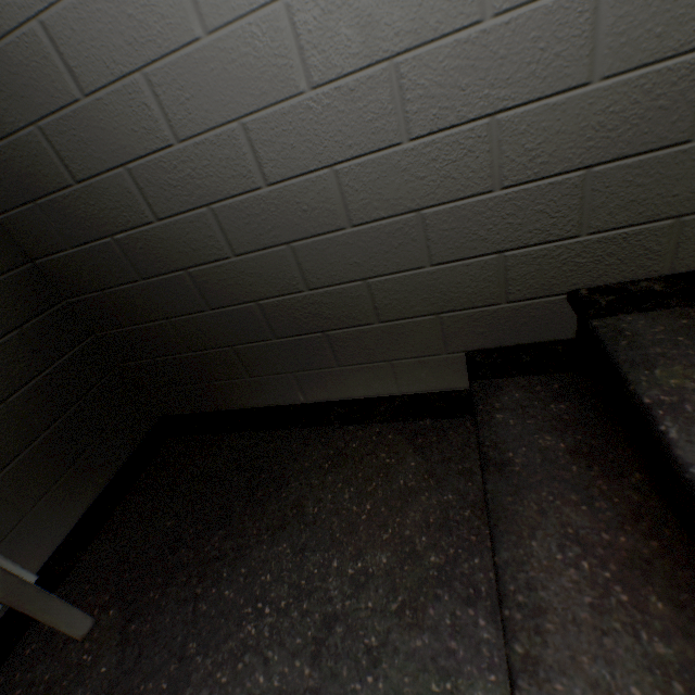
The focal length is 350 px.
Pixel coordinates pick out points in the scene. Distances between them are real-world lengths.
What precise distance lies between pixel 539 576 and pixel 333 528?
0.55 metres

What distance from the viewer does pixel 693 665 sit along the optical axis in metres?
0.50

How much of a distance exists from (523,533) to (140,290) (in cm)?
140

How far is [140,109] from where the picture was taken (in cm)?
92

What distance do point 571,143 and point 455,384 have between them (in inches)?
31.0

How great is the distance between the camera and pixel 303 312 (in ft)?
3.99

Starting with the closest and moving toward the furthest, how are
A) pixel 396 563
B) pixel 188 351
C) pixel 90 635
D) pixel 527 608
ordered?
pixel 527 608, pixel 396 563, pixel 90 635, pixel 188 351

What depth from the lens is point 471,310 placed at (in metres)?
1.09

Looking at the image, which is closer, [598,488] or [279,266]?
[598,488]

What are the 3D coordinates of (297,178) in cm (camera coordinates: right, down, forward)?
(-14, -46, 95)

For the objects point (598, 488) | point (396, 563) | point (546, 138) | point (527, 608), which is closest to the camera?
point (527, 608)

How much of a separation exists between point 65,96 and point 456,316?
49.7 inches

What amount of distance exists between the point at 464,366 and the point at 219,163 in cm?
100

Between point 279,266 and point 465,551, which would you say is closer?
point 465,551

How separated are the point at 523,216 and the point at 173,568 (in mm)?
1419

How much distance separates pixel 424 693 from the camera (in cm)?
68

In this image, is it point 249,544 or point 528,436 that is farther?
point 249,544

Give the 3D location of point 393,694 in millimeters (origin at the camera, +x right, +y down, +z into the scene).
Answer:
(92, 688, 689)

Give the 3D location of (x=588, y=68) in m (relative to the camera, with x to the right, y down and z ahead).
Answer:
(0.50, -0.58, 0.72)

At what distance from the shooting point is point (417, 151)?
0.86 metres

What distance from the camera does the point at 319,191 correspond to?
962 mm

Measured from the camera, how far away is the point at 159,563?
3.54 ft

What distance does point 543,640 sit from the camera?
1.84 ft
